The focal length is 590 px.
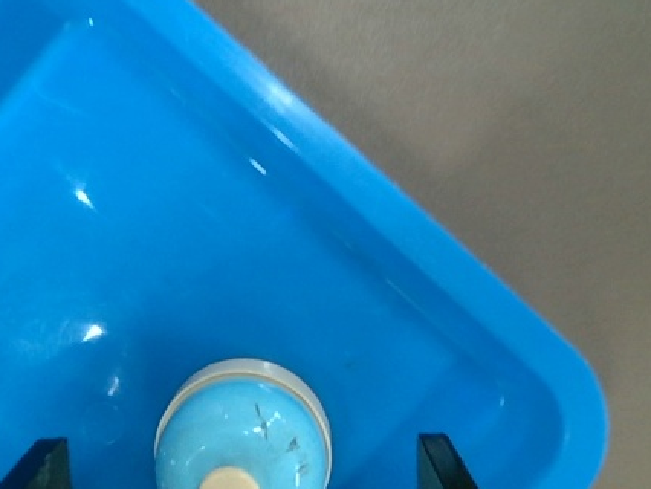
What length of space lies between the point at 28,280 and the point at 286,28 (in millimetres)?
137

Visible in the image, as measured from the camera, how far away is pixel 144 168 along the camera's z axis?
0.710 feet

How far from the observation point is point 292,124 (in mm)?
188

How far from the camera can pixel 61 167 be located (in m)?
0.215

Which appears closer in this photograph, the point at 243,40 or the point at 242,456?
the point at 242,456

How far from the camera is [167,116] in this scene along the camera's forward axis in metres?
0.215

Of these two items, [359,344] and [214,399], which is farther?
[359,344]

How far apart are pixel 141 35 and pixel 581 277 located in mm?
182

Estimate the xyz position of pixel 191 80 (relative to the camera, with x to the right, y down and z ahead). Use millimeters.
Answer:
(-46, -57, 200)

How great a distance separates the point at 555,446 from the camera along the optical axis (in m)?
0.201

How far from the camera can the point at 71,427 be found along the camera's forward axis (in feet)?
0.735

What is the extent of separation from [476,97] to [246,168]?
0.291ft

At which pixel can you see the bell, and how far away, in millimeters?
(242, 459), 190 millimeters

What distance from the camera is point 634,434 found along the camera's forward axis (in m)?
0.234

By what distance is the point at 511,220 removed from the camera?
8.86 inches

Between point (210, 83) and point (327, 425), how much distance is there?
0.132 m

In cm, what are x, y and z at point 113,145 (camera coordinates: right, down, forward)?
(-7.9, -3.7, 21.5)
